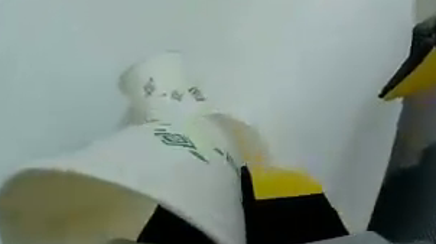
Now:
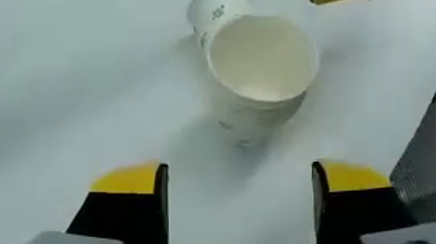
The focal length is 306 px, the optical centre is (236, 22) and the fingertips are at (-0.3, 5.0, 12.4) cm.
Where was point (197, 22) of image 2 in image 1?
[132, 97]
